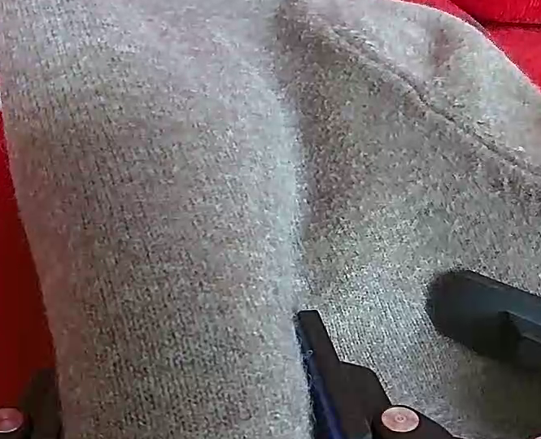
| 3D dist the spot at column 152, row 415 to the spot at column 281, row 44 | 14 cm |
| 3D dist the spot at column 75, row 260 to the spot at column 484, row 315 | 10 cm |
| 3D dist the spot at column 185, row 199 to the spot at column 293, row 260 | 3 cm |
| lens-to-spot at column 75, row 260 distance | 10 cm |
| farthest of the spot at column 112, row 366 and the spot at column 281, row 44 | The spot at column 281, row 44 |
| depth of the spot at column 293, row 260 | 12 cm |
| the spot at column 185, row 199 depth value | 11 cm |
| deeper of the spot at column 484, row 315 and the spot at column 152, row 415 | The spot at column 484, row 315 |
